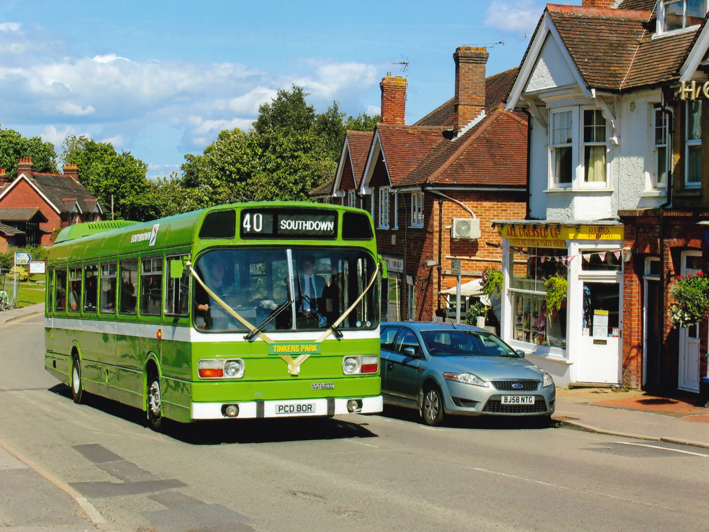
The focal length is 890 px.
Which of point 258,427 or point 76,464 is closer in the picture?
point 76,464

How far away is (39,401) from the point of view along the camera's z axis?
18010 millimetres

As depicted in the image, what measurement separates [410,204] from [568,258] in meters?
12.0

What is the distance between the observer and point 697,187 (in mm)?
17587

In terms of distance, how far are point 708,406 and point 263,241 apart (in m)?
9.53

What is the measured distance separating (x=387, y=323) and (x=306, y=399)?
5.53 meters

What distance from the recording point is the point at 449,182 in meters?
28.0

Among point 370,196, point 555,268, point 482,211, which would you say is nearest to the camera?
point 555,268

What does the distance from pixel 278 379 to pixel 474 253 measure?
18.3 m

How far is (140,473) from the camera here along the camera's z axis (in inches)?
384

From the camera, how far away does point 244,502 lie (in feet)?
27.1

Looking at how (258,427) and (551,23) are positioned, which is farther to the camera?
(551,23)

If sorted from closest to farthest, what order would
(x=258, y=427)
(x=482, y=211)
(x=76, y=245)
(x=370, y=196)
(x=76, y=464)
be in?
(x=76, y=464) < (x=258, y=427) < (x=76, y=245) < (x=482, y=211) < (x=370, y=196)

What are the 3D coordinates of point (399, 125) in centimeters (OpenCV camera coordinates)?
(172, -540, 3432)

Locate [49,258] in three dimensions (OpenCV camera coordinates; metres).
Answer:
(-6.71, -0.17, 19.59)

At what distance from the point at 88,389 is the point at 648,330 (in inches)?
446

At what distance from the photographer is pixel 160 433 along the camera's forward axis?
12835 millimetres

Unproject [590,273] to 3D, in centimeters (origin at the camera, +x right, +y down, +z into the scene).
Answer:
(517, 17, 1955)

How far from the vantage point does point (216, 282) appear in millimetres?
11021

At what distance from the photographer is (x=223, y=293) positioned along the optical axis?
36.2 feet

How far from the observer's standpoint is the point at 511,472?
32.2 feet

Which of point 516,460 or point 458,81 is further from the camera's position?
point 458,81

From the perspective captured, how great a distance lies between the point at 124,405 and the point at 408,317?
52.8ft
